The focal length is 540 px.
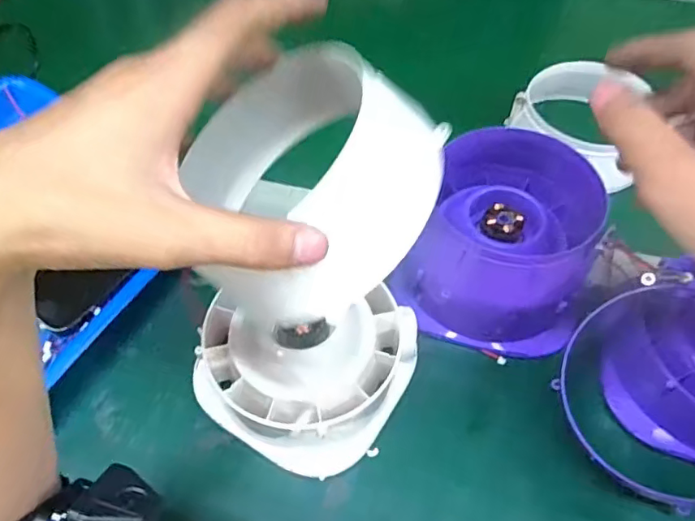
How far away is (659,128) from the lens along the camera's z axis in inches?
8.93

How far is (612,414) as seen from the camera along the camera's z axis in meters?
0.373

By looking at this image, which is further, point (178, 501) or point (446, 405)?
point (446, 405)

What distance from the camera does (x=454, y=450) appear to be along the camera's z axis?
35.8 centimetres

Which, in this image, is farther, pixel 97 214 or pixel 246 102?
pixel 246 102

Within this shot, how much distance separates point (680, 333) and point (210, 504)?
1.034ft

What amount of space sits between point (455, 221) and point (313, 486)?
0.201 meters

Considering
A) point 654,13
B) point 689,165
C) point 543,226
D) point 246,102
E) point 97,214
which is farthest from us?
point 654,13

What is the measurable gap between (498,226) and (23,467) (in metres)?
0.308

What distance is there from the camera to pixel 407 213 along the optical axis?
0.226 metres

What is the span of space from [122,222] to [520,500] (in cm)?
29.4

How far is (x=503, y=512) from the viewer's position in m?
0.338

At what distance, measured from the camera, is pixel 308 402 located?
32.0 centimetres

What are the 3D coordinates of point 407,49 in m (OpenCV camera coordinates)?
(0.081, -0.284, 0.734)

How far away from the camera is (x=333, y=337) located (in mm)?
340

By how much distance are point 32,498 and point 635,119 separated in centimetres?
29.6

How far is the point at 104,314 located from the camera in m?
0.380

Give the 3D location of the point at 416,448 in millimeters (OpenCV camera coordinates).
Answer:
(45, 123, 357)

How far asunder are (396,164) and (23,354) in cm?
16.5

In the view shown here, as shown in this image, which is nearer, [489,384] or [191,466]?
[191,466]

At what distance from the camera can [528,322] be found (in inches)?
15.44

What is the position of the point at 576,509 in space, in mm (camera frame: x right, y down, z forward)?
(139, 152, 338)

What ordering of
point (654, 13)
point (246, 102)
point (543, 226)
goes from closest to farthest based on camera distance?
point (246, 102) → point (543, 226) → point (654, 13)
